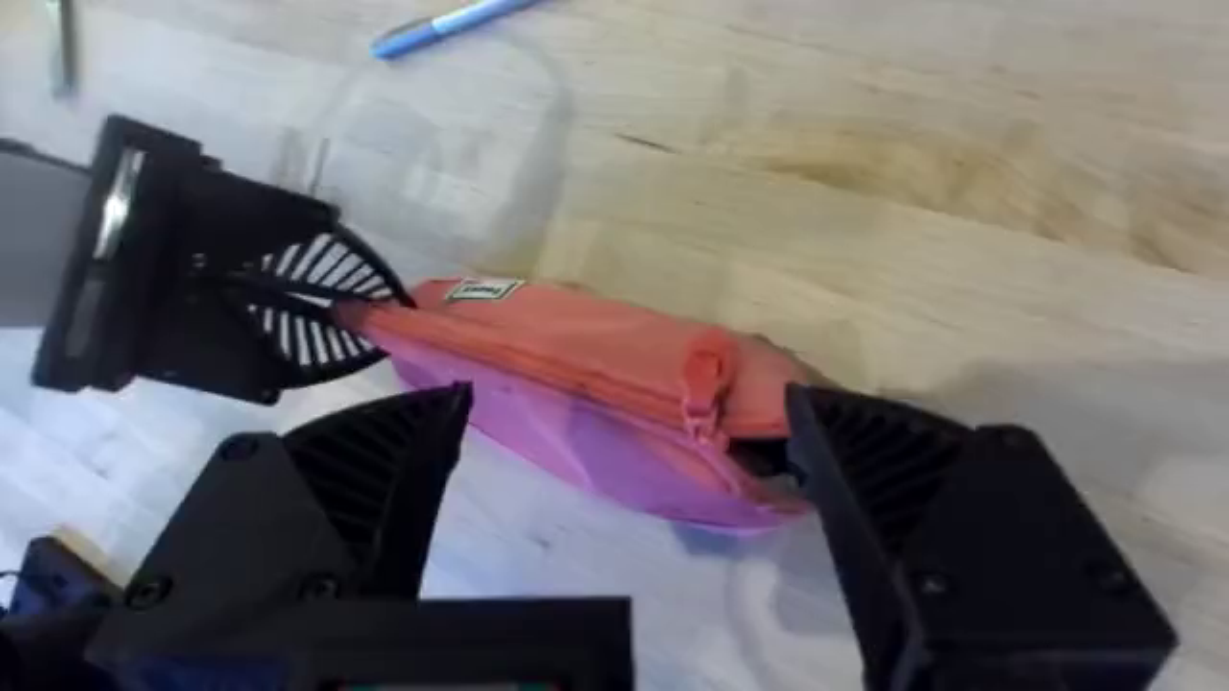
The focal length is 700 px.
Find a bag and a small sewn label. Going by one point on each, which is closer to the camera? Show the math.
Bag: at (621, 390), depth ≈ 25.9 cm
Small sewn label: at (475, 288), depth ≈ 32.4 cm
Compare the depths: 25.9 < 32.4
Answer: bag
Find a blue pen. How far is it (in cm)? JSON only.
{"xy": [425, 31], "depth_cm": 41.6}
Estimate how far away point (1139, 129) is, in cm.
28.0
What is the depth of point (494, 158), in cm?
39.7
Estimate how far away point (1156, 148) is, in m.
0.277
